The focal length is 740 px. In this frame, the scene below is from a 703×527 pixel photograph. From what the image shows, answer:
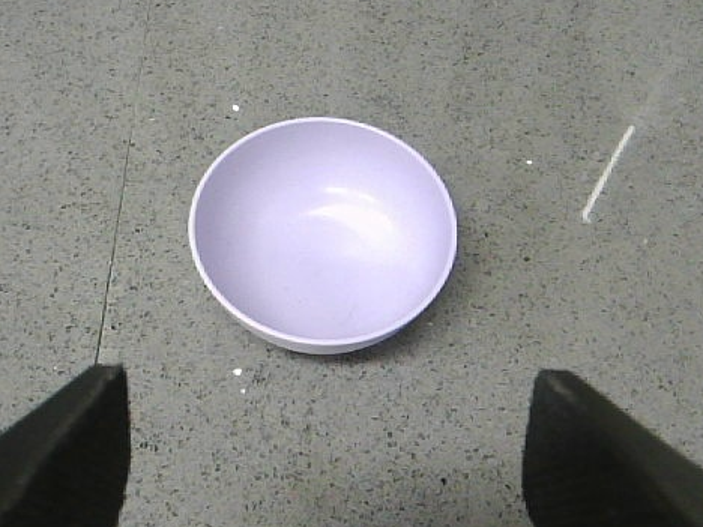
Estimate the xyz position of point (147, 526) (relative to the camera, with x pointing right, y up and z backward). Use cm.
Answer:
(-9.4, -12.1, -34.8)

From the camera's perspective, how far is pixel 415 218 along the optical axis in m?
0.400

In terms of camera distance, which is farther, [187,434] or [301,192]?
[301,192]

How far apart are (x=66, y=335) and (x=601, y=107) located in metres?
0.361

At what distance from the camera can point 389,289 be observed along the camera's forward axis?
396mm

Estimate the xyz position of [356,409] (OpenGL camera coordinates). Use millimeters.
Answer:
(3, -74, -381)

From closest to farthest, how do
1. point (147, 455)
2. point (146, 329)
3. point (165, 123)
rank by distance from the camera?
1. point (147, 455)
2. point (146, 329)
3. point (165, 123)

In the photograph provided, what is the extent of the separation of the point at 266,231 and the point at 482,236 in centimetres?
12.7

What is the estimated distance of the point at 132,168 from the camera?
0.445 m

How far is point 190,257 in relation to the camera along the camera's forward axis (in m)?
0.416

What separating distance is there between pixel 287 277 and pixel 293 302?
1.6cm

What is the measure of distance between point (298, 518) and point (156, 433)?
0.080 metres

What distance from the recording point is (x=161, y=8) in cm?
51.5

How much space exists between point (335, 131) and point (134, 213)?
0.420ft

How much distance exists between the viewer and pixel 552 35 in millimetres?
529

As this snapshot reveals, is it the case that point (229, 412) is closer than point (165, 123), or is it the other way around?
point (229, 412)

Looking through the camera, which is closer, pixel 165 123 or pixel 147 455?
pixel 147 455

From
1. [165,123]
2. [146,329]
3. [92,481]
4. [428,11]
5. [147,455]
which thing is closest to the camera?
[92,481]

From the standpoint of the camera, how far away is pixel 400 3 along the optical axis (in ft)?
1.752

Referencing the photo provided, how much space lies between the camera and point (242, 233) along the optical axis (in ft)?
1.302

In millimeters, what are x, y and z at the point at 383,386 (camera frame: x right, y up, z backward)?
(17, -64, -388)

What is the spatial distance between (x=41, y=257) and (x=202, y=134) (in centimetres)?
12.0

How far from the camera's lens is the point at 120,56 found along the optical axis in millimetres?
490
